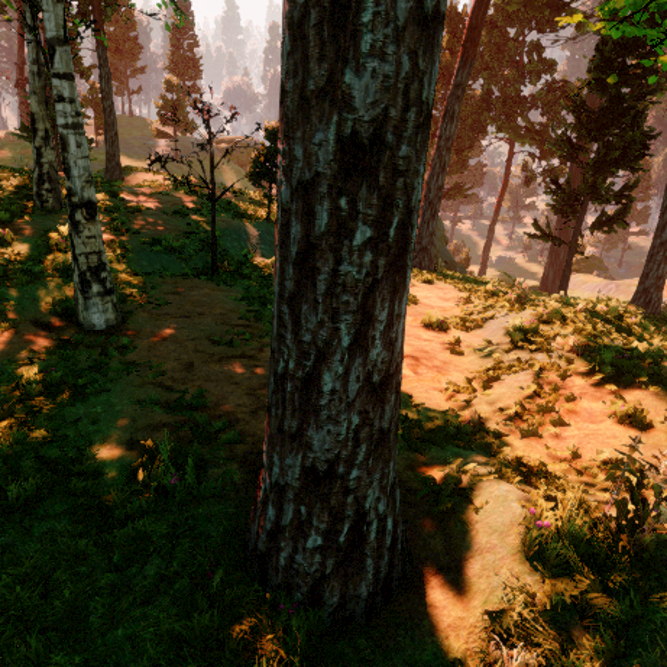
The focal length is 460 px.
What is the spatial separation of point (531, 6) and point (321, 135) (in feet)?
126

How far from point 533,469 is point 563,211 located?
22.9 m

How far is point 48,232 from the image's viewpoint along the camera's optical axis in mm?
11383

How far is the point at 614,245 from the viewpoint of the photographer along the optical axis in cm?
6529

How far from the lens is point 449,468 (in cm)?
500

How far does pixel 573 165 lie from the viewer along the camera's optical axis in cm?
3328

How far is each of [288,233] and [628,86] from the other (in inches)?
995

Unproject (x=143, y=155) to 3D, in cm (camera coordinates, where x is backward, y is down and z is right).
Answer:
(-4909, -1917, -2007)

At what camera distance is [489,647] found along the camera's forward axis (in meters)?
3.31

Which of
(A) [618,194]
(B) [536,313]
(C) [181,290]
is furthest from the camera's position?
(A) [618,194]

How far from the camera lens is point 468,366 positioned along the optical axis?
8.47 m

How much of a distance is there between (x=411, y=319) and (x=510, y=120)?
1290 inches

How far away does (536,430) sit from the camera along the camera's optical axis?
5.96m

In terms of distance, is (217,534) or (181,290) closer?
(217,534)

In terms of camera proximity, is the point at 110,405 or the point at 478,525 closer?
the point at 478,525

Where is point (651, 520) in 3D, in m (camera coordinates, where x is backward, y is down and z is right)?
(-3.38, 1.34, 2.33)

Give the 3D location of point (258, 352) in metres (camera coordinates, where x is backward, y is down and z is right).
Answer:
(-7.94, 0.27, -1.24)

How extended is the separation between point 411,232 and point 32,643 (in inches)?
146

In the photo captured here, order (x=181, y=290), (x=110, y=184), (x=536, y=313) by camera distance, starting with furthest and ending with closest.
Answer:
(x=110, y=184) > (x=181, y=290) > (x=536, y=313)

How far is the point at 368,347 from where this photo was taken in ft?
9.69

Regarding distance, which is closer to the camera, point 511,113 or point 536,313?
point 536,313

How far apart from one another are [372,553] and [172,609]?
155 centimetres

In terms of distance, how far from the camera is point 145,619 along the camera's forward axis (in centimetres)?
366
